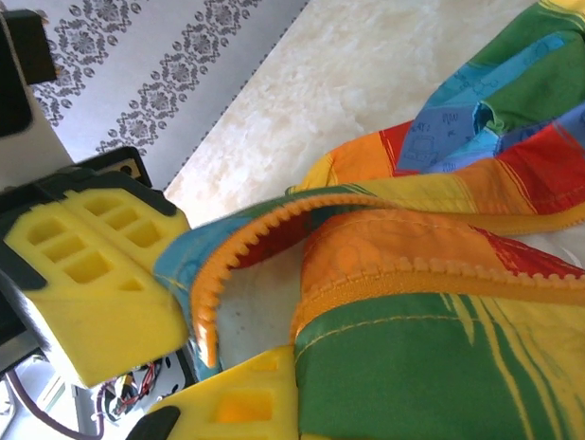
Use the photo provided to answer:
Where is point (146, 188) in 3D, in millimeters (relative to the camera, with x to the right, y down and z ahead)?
(-52, -11, 133)

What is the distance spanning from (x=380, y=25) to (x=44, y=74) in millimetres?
415

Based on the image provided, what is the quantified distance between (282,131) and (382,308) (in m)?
0.433

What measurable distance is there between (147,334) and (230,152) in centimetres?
46.6

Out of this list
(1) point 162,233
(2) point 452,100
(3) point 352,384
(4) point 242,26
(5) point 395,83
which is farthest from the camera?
(4) point 242,26

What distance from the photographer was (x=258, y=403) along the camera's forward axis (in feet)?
0.230

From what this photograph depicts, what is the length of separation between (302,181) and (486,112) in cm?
19.2

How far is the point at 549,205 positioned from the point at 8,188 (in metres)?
0.272

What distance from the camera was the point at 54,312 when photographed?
0.305 feet

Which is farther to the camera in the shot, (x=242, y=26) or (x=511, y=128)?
(x=242, y=26)

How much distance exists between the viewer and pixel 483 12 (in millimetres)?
355

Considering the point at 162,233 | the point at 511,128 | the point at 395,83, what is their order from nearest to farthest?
the point at 162,233 → the point at 511,128 → the point at 395,83

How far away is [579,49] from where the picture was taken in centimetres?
23.3

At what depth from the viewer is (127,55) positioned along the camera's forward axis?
58.3 centimetres

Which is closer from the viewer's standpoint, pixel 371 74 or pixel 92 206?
pixel 92 206

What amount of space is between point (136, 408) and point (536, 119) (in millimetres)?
464

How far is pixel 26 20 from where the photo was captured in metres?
0.123

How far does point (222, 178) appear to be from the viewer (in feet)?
1.721

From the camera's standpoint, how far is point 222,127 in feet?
1.949

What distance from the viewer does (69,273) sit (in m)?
0.101

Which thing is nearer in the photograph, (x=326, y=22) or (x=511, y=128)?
(x=511, y=128)

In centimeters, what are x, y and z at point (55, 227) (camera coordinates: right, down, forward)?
(-7.4, 0.2, 11.6)

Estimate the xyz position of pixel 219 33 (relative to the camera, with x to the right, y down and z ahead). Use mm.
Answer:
(-125, -316, 635)
